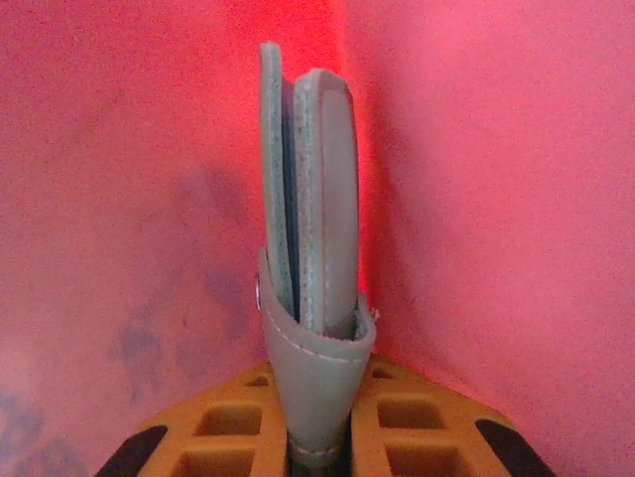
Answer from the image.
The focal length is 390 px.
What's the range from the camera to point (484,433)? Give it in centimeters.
6.0 centimeters

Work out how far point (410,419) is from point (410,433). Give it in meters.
0.014 meters

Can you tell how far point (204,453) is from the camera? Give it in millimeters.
60 millimeters

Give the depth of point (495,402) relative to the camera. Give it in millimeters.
66 millimeters

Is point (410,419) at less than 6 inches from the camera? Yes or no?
yes

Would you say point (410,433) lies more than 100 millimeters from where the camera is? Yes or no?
no

